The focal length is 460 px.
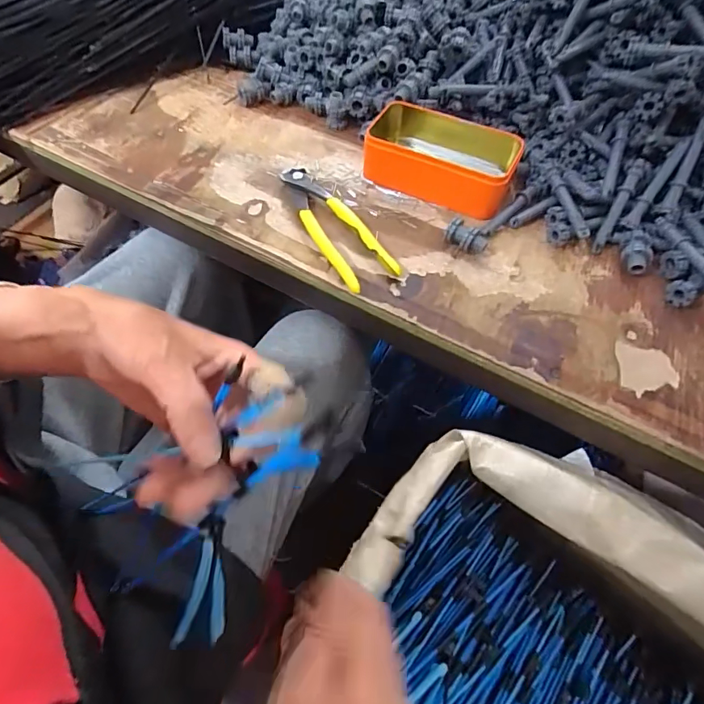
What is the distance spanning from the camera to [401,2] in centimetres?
50.9

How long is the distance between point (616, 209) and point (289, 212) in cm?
30.8

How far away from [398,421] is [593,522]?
27.44 inches

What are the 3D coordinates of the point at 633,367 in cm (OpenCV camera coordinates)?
(21.8, 1.1, 35.9)

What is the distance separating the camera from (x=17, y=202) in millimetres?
1427

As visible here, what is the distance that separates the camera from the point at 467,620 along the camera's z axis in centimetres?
41.0

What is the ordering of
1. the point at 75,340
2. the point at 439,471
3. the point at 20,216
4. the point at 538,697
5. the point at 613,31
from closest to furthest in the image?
1. the point at 75,340
2. the point at 439,471
3. the point at 538,697
4. the point at 613,31
5. the point at 20,216

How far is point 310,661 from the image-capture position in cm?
23.9

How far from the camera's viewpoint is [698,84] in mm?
391

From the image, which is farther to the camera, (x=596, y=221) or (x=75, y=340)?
(x=596, y=221)

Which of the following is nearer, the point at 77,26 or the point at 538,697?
the point at 538,697

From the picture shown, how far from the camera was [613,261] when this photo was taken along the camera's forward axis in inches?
16.37

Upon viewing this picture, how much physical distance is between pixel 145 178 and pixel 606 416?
1.560 feet

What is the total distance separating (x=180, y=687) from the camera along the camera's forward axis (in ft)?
1.196

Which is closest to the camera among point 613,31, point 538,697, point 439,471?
point 439,471

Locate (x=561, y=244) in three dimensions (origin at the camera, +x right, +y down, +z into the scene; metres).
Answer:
(0.195, -0.101, 0.423)

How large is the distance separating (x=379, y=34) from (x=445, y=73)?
0.271ft

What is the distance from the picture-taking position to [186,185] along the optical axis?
45.6 centimetres

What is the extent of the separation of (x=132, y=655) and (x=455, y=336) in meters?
0.345

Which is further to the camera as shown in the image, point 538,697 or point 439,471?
point 538,697

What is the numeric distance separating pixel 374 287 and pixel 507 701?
357 mm

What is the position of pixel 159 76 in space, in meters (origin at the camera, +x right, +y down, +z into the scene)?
(-0.242, -0.349, 0.556)

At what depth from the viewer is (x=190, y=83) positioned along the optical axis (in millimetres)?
550
